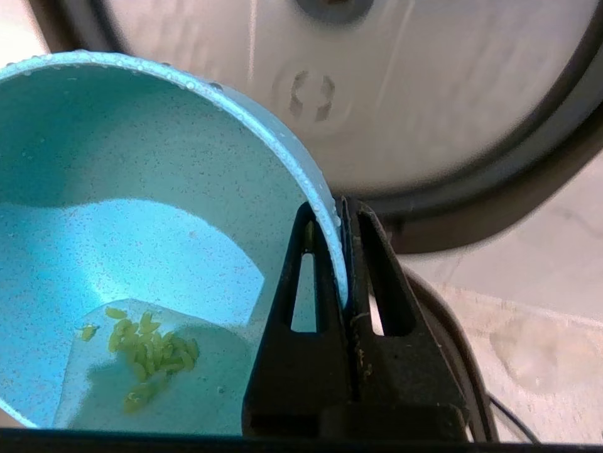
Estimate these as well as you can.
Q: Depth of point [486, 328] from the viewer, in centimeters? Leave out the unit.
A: 43.6
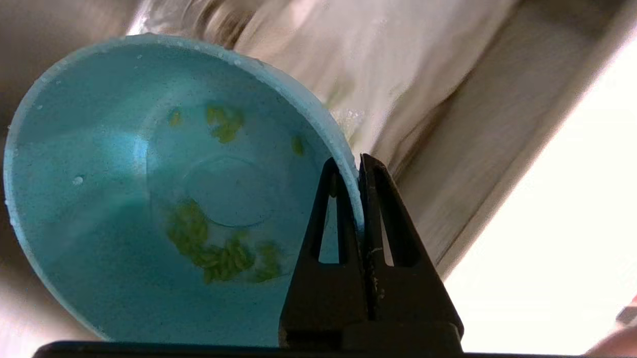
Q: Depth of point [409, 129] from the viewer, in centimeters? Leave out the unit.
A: 40.3
